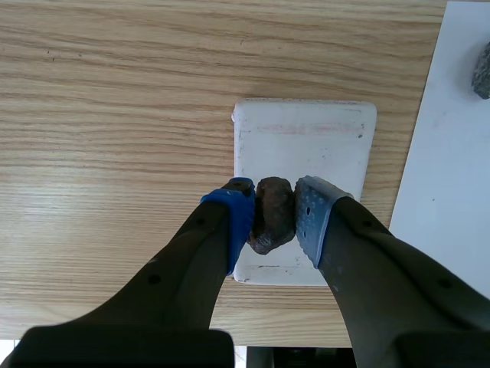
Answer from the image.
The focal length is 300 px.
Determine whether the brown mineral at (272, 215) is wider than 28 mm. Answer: no
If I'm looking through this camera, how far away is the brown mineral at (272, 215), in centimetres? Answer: ~13.2 cm
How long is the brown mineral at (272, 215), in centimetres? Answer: ~3.4 cm
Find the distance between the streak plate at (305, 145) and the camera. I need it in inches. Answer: ~5.2 in
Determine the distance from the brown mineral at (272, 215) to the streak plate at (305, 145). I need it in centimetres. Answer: ~3.4 cm
